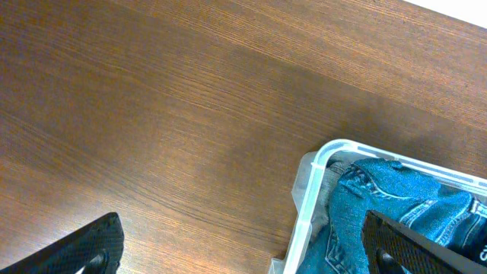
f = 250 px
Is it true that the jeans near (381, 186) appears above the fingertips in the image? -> Yes
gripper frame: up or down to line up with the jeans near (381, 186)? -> Down
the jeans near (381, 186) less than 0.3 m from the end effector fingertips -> Yes
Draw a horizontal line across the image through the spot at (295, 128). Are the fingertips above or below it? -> Below
